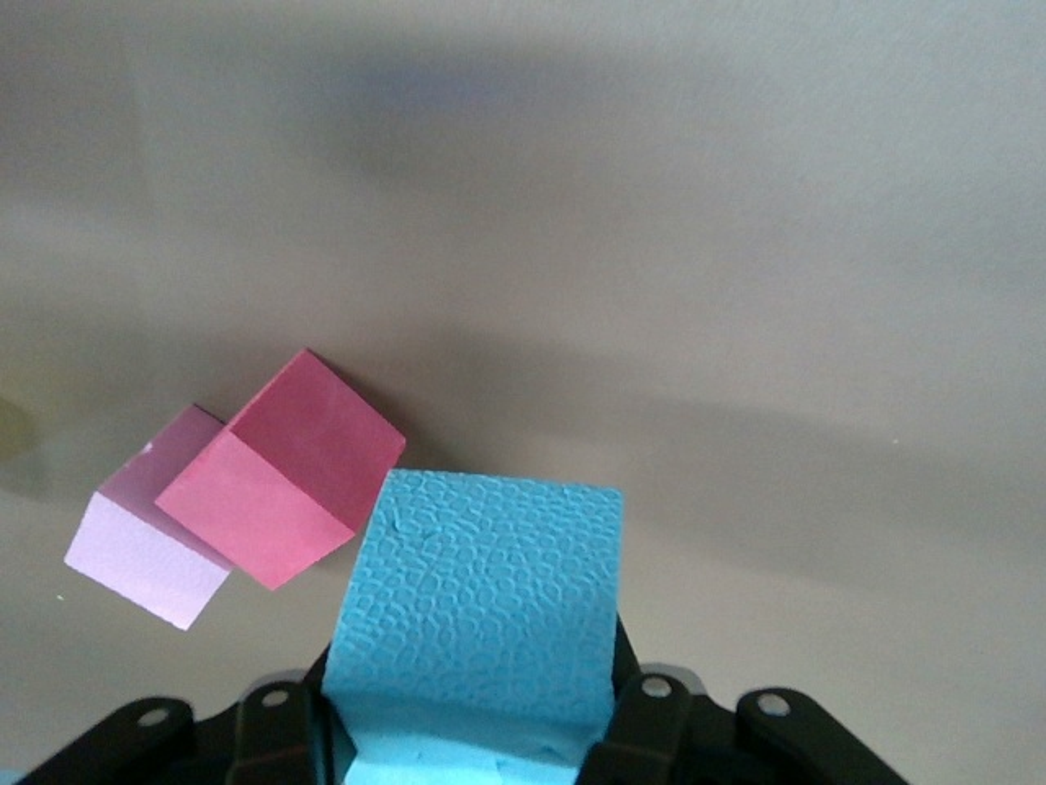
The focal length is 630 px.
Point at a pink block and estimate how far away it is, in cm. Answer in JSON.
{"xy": [285, 483], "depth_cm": 22.4}
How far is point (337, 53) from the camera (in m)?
0.198
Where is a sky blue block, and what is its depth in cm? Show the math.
Pixel: (469, 663)
Edge pixels: (338, 624), (613, 638)
Span in pixels = sqrt((613 - 338)^2 + (638 - 624)^2) = 275 px
True span: about 5.4 cm
Distance = focal length * true span / span in pixels = 630 * 5.4 / 275 = 12.4 cm
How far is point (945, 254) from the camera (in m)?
0.197
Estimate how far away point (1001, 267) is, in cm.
19.6
